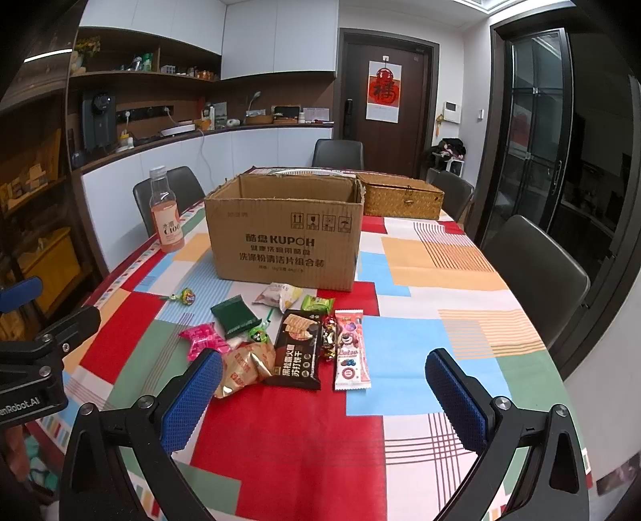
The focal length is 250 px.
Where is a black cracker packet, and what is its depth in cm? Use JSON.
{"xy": [299, 342], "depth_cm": 29.0}
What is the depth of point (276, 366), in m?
0.260
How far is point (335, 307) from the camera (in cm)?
36.9
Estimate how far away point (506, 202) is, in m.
1.440
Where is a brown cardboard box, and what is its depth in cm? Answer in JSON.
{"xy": [275, 227], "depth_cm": 33.7}
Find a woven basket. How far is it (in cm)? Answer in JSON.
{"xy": [390, 196], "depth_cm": 65.1}
